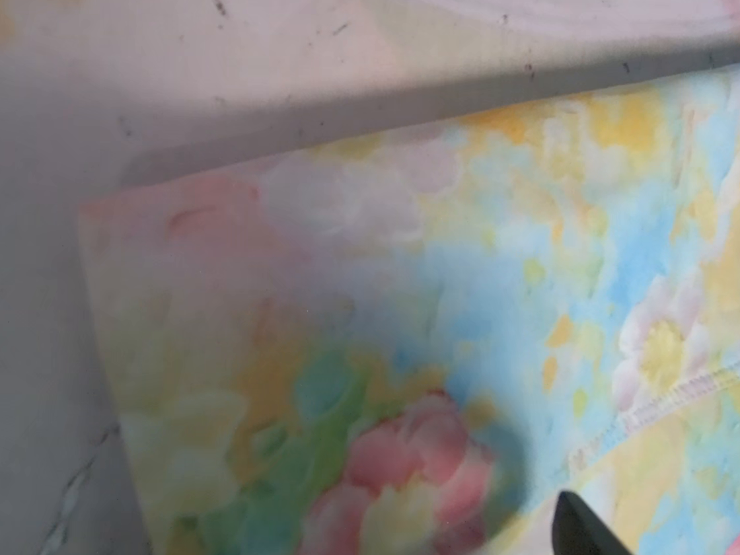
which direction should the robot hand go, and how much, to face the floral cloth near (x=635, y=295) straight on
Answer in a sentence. In its own frame, the gripper should go toward the floral cloth by 64 millimeters right and 25 millimeters up.
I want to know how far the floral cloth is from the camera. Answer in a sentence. The range from the camera to the floral cloth is 119 millimeters.
